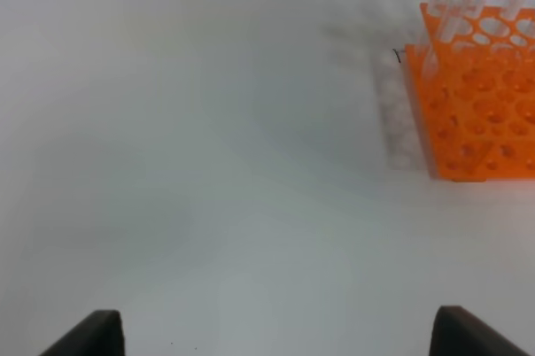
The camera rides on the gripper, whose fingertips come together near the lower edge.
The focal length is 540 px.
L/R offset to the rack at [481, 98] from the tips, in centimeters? 16.9 right
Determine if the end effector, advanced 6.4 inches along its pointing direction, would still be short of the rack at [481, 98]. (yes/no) yes
